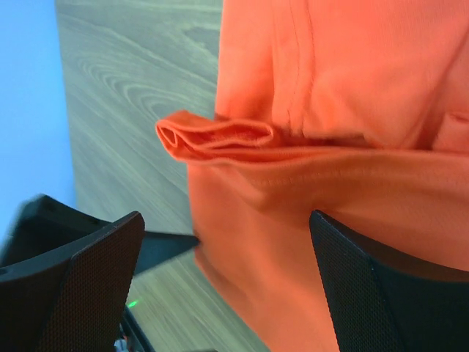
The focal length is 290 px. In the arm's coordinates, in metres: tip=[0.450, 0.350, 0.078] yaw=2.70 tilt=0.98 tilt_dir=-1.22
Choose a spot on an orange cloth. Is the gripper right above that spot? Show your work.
Orange cloth: at (342, 109)
Where the gripper would land: (259, 203)
Gap right in the image ≈ 0.045 m
Gap up in the image ≈ 0.053 m
Image right, in the arm's axes = (cos(yaw), sin(yaw)) = (cos(2.70), sin(2.70)) = (-0.904, 0.427)
Image up, in the arm's axes = (-sin(yaw), cos(yaw)) = (-0.427, -0.904)
Move = gap right × image right + gap up × image up = 0.045 × (-0.904, 0.427) + 0.053 × (-0.427, -0.904) = (-0.063, -0.029) m
Target = tip + move = (0.450, 0.350) + (-0.063, -0.029) = (0.387, 0.321) m
Length of the move = √((-0.063)² + (-0.029)²) = 0.069 m
Lined up (within 0.02 m)? 0.069 ≥ 0.02, so no
